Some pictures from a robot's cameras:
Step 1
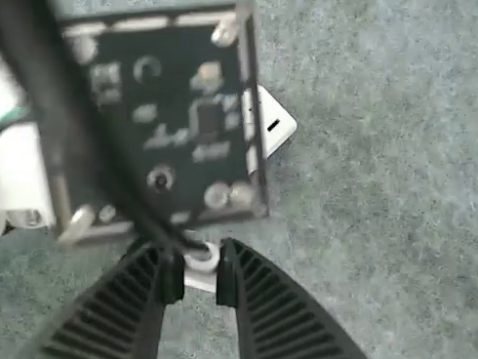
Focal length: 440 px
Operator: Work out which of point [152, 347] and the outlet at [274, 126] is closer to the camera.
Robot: point [152, 347]
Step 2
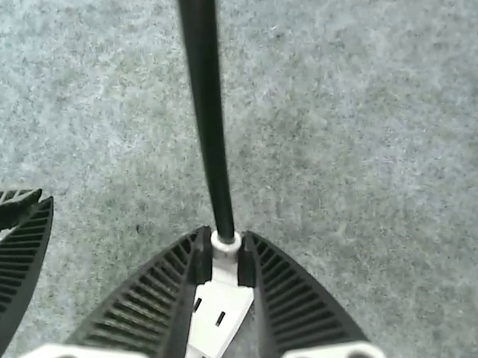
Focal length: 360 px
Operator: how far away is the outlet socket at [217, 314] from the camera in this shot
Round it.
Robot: 16 centimetres
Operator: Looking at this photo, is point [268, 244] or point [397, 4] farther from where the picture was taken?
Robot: point [397, 4]
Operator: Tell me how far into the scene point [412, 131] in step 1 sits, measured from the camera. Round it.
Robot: 22 centimetres
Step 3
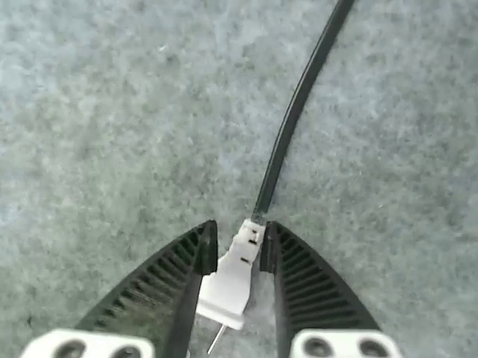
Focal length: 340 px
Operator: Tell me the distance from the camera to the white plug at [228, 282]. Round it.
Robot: 13 centimetres
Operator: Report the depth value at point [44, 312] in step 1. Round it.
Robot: 22 centimetres
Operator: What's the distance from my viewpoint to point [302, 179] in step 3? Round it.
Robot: 13 centimetres
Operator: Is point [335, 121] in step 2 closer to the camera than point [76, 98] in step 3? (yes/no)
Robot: no
